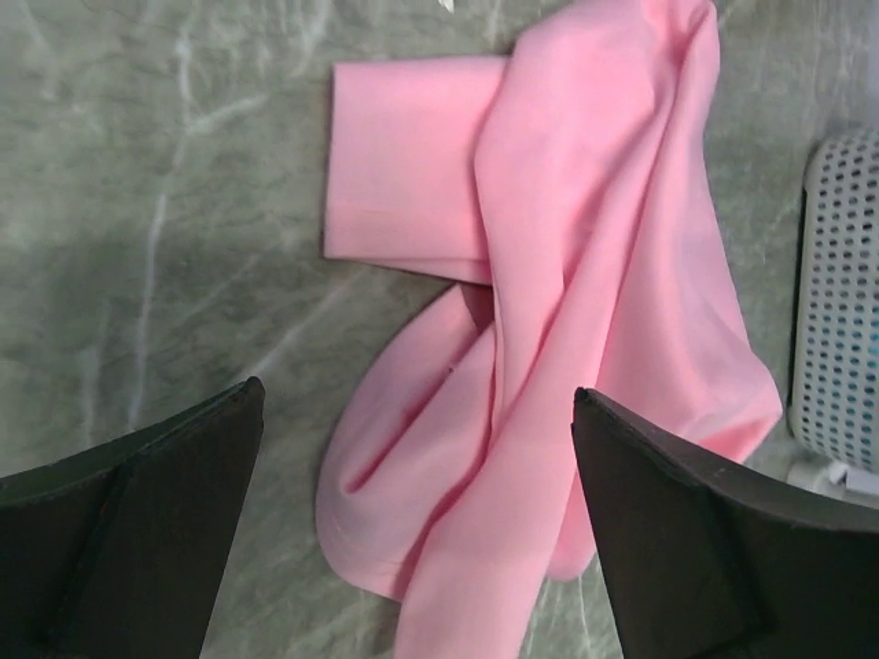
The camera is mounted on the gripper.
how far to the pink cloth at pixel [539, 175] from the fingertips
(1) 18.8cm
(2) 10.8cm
2
